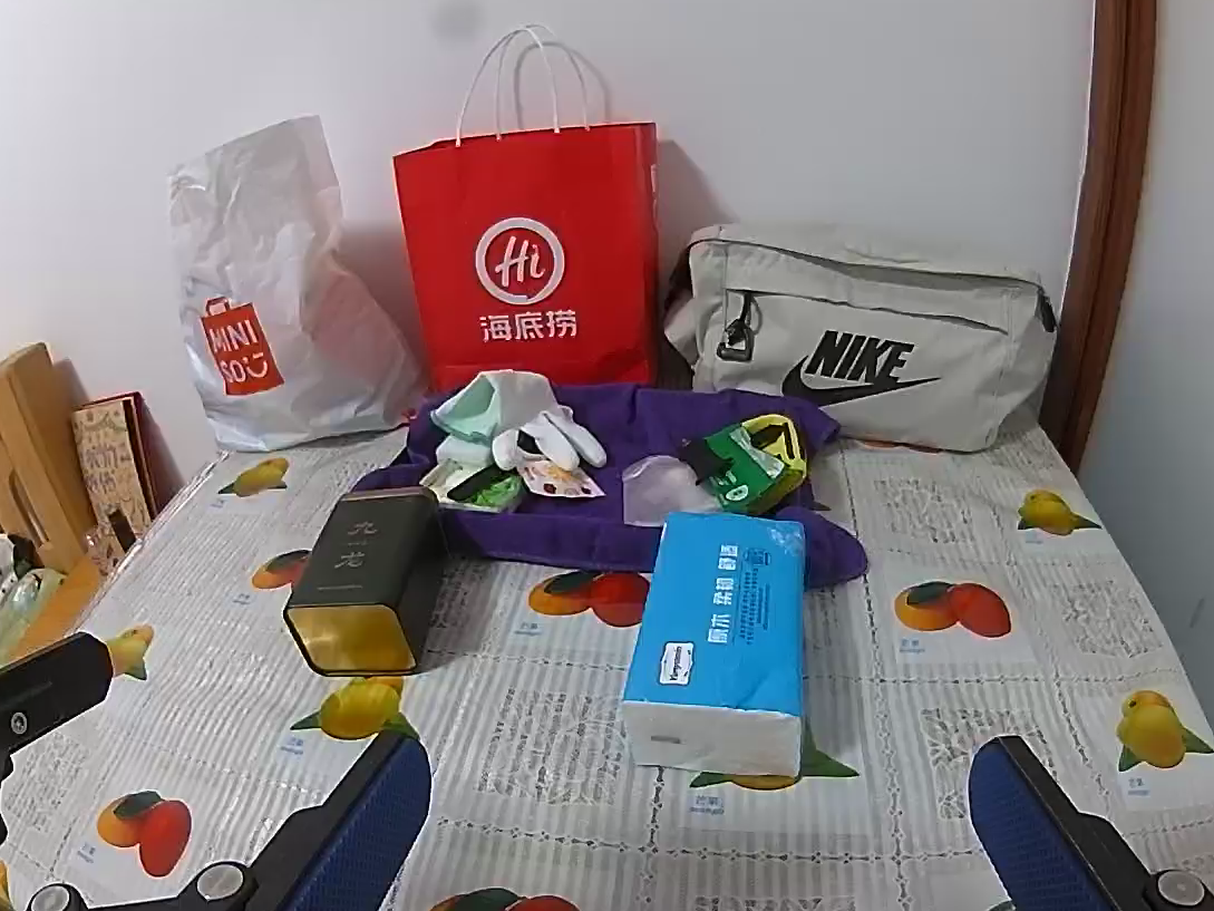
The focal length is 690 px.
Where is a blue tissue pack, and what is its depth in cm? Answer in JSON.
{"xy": [715, 682], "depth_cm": 32.9}
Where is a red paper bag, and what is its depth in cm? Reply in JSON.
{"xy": [528, 234], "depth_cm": 56.0}
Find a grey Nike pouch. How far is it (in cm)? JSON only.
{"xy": [906, 345], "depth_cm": 57.5}
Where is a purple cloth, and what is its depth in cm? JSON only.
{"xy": [633, 420], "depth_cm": 60.6}
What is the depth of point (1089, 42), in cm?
51.4
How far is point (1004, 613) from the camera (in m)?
0.443
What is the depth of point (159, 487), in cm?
84.3
